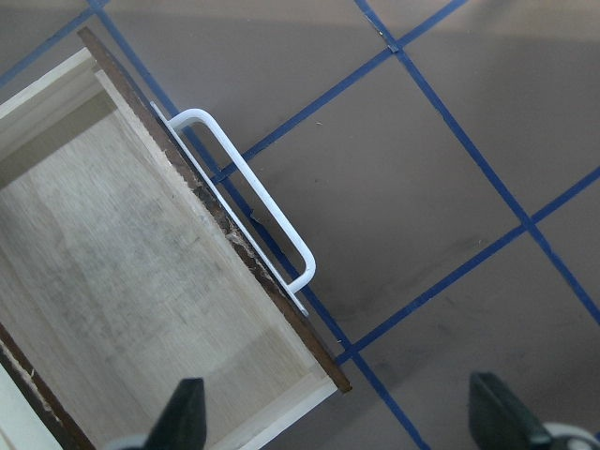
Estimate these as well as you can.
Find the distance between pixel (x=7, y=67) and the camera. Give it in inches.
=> Estimated at 20in.
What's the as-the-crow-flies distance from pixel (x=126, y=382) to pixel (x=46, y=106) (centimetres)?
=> Somewhere around 23cm.
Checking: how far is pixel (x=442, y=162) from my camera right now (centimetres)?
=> Looks like 48cm.
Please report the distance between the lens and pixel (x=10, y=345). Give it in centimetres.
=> 29cm or so.
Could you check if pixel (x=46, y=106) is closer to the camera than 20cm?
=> Nope.
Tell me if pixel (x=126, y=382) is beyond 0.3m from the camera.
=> Yep.
